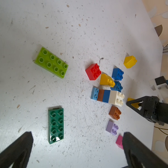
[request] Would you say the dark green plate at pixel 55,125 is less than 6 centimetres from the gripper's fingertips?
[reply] nope
